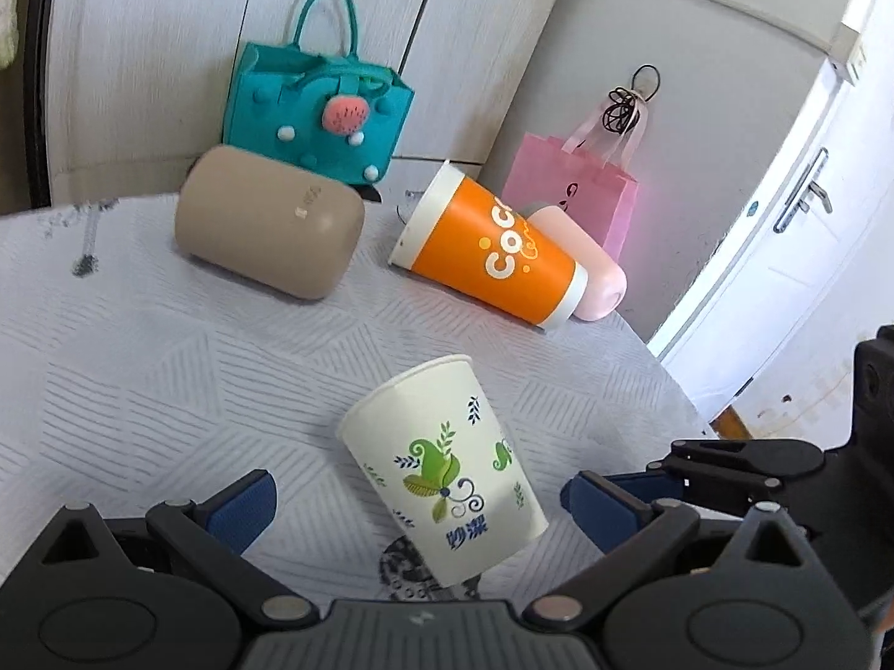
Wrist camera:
Q: With two side-by-side cameras at this spot, which would have the smaller pixel offset between views: the white paper cup at (428, 441) or the orange cup at (462, 237)?
A: The orange cup.
Q: Should a planner that only sees the left half of the picture be able to grasp the pink gift bag at (593, 189)?
A: No.
